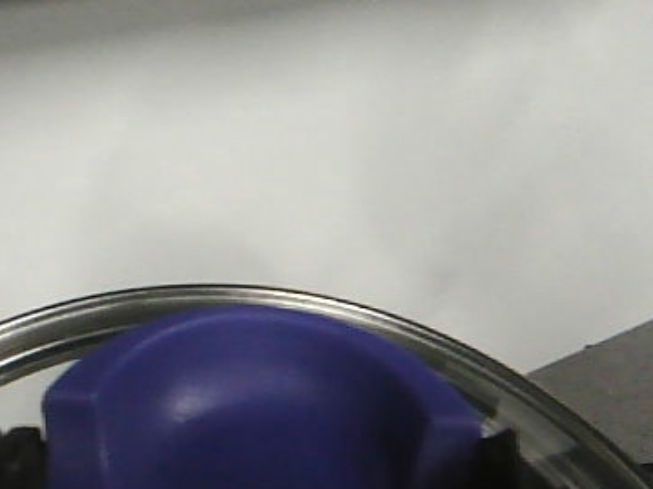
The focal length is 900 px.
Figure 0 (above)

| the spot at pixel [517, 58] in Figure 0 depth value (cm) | 46.5 |
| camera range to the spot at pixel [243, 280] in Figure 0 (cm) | 41.4 |
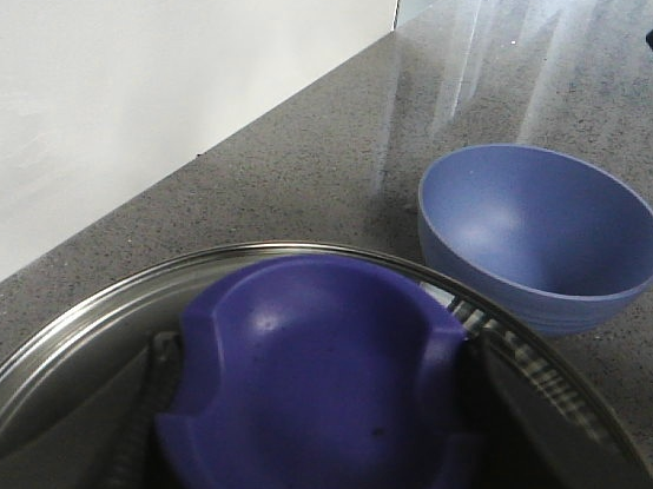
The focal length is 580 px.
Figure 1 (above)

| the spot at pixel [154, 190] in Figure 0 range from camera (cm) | 36.9 |
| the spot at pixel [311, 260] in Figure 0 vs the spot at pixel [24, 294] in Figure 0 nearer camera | spot at pixel [24, 294] in Figure 0 |
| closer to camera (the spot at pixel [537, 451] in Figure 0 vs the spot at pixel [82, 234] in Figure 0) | spot at pixel [537, 451] in Figure 0 |
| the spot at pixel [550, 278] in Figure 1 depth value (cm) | 39.4 |
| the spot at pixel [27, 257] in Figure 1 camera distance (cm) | 37.7 |
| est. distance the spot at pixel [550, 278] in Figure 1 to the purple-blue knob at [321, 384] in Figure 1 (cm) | 31.5 |
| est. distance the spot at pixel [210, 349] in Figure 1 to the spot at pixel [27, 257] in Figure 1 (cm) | 31.5 |
